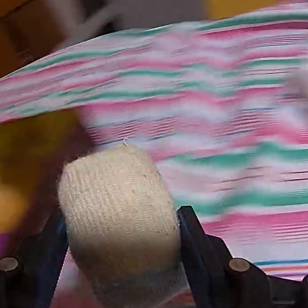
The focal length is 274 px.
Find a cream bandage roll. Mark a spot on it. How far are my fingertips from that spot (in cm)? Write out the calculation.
Where the fingertips would meet: at (123, 214), depth ≈ 12.9 cm
Cream bandage roll: at (120, 215), depth ≈ 9.8 cm
Forward = object depth - fingertip depth = 9.8 - 12.9 = -3.1 cm
Right of the fingertips ≈ -0.2 cm
Down from the fingertips ≈ -0.8 cm
Distance = √(forward² + right² + down²) = √((-3.1)² + (-0.2)² + (-0.8)²) = 3.2 cm
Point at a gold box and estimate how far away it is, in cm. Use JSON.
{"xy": [4, 148], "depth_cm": 42.9}
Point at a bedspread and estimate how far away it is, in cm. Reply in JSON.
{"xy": [306, 206], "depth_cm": 16.3}
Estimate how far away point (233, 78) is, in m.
0.326
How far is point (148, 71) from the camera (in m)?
0.392
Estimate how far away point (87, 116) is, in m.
0.382
